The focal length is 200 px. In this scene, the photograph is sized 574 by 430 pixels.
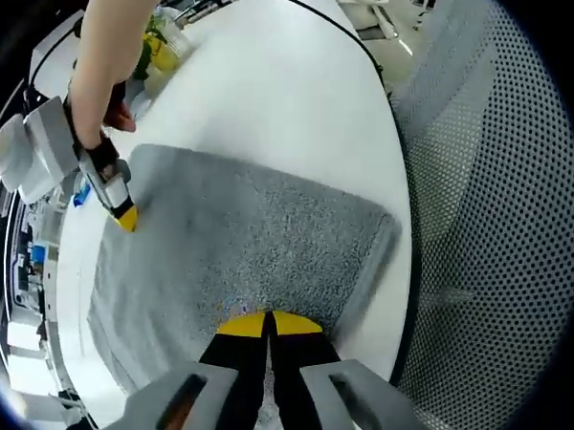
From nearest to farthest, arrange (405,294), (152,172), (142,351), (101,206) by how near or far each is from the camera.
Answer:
1. (405,294)
2. (142,351)
3. (152,172)
4. (101,206)

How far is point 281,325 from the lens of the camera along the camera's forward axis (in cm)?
9.0

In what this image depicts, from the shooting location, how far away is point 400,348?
0.093m

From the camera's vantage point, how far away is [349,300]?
0.335 ft

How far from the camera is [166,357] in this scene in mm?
122

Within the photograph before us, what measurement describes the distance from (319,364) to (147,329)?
174 mm

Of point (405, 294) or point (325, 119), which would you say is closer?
point (405, 294)

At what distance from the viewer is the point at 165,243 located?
156 mm

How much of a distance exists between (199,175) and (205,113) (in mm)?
115

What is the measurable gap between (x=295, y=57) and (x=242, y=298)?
0.270m

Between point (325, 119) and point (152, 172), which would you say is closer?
point (325, 119)

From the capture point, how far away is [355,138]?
0.141m

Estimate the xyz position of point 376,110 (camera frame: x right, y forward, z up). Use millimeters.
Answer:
(76, 143, 89)

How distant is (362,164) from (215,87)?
0.779 ft

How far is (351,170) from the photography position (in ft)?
0.442

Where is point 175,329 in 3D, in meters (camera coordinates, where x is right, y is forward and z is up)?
(-0.090, 0.128, -0.093)

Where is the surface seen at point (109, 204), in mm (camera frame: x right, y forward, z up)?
(-165, 135, 11)

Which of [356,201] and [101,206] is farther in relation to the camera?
[101,206]

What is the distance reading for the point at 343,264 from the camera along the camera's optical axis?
108mm

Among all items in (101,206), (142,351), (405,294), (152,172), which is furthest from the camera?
(101,206)

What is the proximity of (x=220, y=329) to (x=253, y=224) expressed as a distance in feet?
0.234

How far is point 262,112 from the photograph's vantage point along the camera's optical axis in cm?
18.2

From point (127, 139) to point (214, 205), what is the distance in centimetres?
37.9
